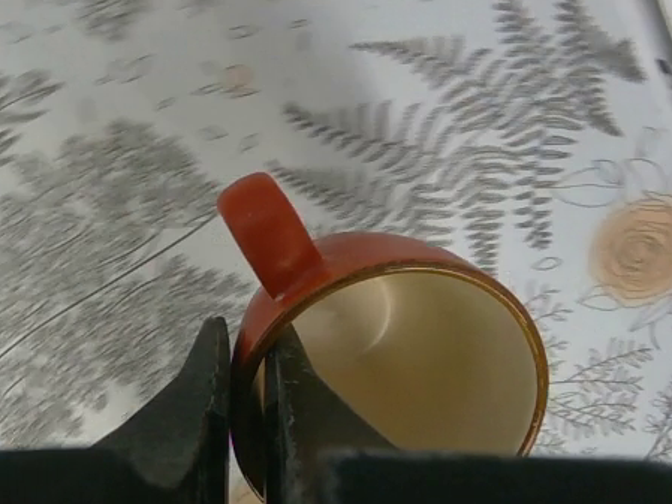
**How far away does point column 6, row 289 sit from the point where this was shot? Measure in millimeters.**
214 mm

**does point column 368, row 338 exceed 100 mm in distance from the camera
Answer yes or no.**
yes

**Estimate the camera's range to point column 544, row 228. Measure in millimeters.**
241 mm

